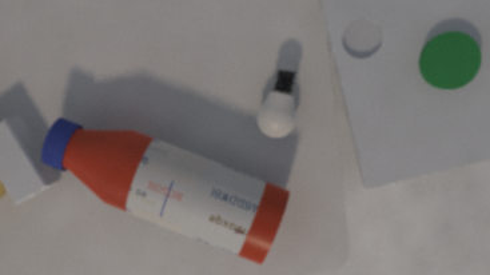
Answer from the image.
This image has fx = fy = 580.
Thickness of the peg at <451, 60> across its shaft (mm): 31 millimeters
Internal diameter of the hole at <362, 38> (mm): 22 millimeters
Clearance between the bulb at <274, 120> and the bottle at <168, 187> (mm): 26 millimeters
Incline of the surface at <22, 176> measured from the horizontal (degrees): 0 degrees
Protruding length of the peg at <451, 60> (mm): 7 millimeters
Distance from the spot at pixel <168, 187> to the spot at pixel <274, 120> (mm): 72 millimeters
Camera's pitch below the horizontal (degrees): 84 degrees
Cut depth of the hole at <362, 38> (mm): 4 millimeters
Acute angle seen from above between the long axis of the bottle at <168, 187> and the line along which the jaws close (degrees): 20 degrees
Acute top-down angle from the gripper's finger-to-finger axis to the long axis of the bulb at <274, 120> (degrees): 79 degrees
